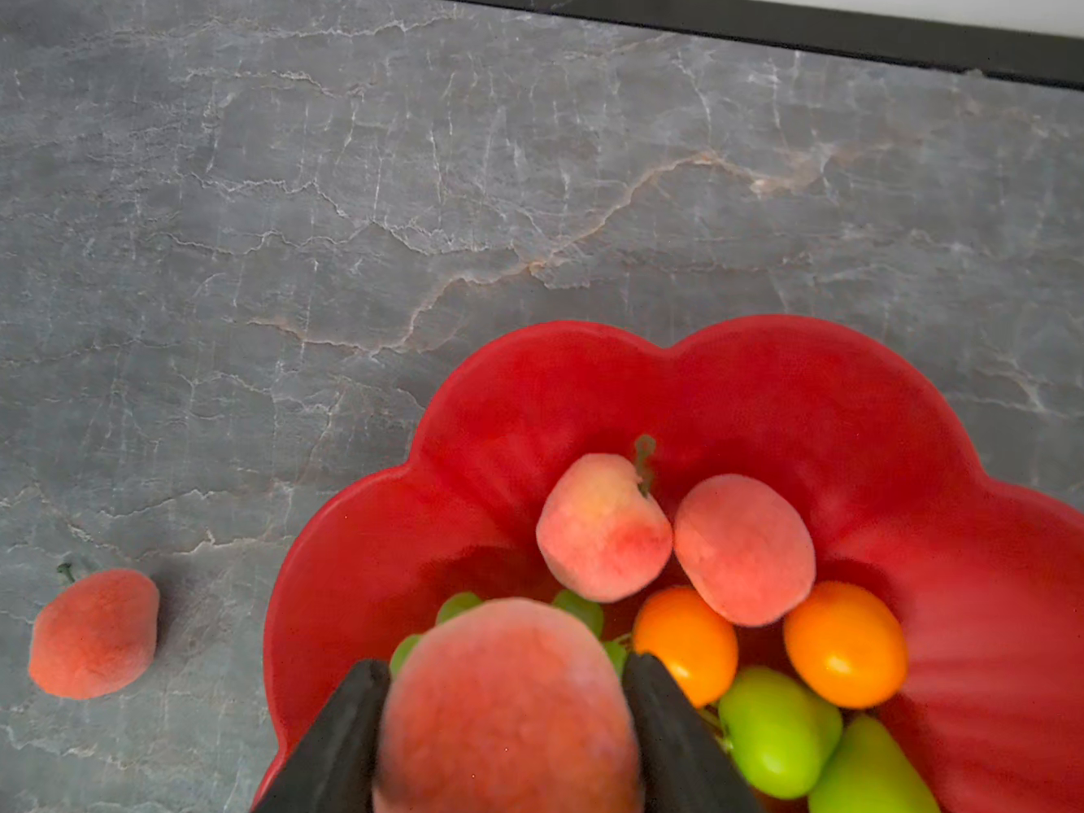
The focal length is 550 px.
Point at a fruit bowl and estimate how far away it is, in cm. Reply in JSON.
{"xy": [1065, 725], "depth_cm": 14.0}
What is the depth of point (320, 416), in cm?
24.2
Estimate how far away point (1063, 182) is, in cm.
20.2
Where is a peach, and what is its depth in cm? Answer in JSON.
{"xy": [507, 766], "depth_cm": 7.0}
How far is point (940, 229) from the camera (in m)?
0.21
